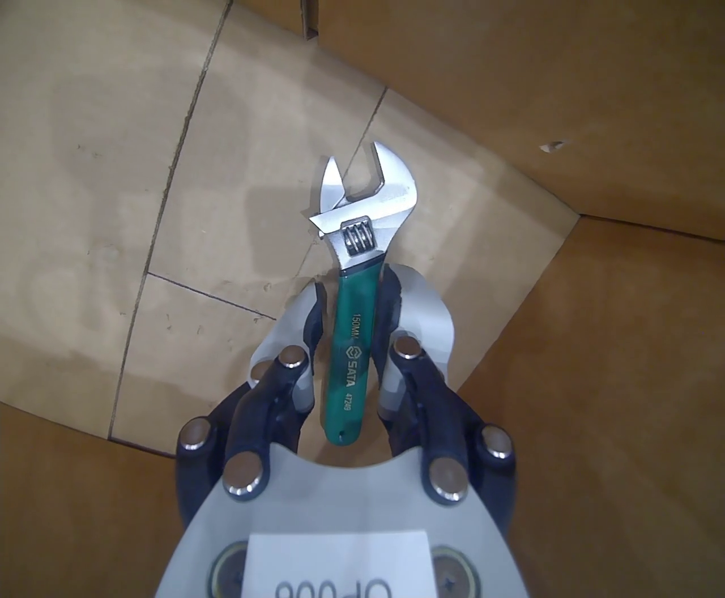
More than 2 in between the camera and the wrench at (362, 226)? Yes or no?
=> yes
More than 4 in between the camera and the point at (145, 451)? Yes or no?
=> yes
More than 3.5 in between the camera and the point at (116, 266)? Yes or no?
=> yes
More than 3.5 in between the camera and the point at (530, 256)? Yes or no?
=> yes
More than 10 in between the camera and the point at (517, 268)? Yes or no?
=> no
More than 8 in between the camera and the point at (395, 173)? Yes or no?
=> no
